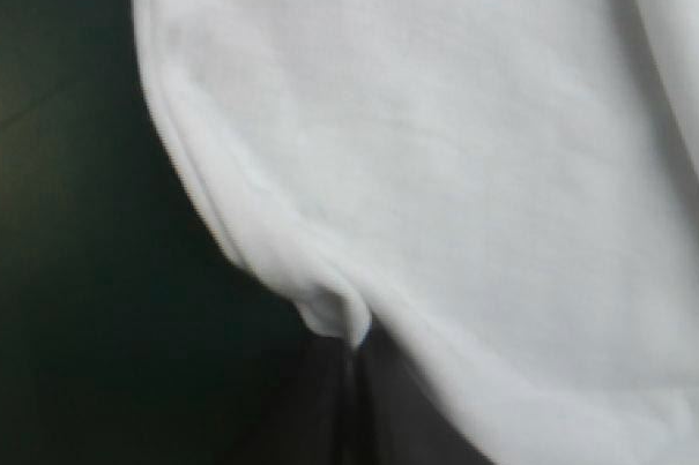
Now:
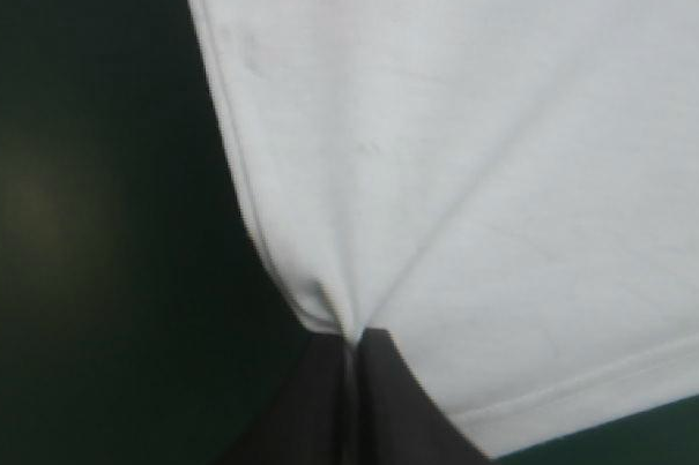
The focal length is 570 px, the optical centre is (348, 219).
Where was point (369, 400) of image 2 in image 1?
on the gripper
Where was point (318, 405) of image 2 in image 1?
on the gripper
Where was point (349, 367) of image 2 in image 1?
on the gripper
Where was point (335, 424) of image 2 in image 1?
on the gripper
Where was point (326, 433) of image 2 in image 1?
on the gripper
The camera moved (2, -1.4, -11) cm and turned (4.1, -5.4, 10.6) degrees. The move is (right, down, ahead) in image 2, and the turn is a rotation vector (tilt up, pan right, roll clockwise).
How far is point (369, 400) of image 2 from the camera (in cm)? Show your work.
In image 1: it moves with the camera, so can't triangulate
Depth by eye ≈ 8.9 cm
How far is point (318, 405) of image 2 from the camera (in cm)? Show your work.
In image 1: it moves with the camera, so can't triangulate
Depth by eye ≈ 8.6 cm
